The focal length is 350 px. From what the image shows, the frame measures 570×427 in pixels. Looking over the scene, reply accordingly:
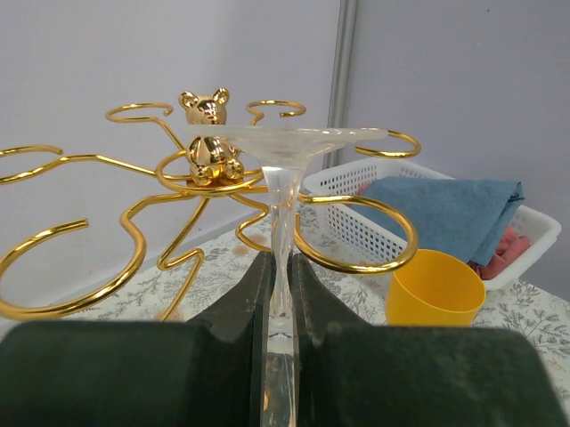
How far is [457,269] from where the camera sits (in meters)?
0.34

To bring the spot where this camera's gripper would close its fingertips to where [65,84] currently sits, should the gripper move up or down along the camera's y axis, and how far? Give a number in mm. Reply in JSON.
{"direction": "up", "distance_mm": 177}

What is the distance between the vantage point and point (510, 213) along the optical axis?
52.5 cm

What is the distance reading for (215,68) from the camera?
1.758 feet

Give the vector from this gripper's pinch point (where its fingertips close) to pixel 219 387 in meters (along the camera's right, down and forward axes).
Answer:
(-0.006, 0.007, -0.098)

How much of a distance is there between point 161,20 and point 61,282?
15.59 inches

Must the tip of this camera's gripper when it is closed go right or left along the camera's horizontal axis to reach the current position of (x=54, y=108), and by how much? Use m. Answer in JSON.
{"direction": "left", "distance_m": 0.273}

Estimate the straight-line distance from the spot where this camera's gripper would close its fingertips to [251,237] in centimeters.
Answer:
49.9

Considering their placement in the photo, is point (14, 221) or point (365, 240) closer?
point (14, 221)

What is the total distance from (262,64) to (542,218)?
0.52 m

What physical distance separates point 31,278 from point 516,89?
2.541 ft

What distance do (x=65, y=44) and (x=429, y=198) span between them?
0.56 metres

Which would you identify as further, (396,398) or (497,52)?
(497,52)

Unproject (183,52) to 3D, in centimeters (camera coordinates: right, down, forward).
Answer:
(-14.8, -23.5, 48.9)

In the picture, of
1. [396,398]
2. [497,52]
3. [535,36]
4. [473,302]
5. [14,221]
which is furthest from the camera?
[497,52]

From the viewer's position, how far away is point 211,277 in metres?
0.55

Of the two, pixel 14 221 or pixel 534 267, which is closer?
pixel 14 221

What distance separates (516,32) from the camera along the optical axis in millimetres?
518

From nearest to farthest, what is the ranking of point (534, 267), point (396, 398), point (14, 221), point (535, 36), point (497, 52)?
point (396, 398) < point (14, 221) < point (535, 36) < point (497, 52) < point (534, 267)

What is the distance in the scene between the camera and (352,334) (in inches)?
1.51

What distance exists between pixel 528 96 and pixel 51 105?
2.202 feet

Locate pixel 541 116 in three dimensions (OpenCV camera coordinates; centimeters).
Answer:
(39.5, -15.7, 53.1)

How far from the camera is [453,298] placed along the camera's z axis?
33.7cm

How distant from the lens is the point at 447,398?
0.03m

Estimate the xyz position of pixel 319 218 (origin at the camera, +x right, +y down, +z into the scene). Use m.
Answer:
(0.060, 0.000, 0.650)

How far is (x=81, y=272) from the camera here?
52.2 cm

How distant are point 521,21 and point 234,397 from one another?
0.66m
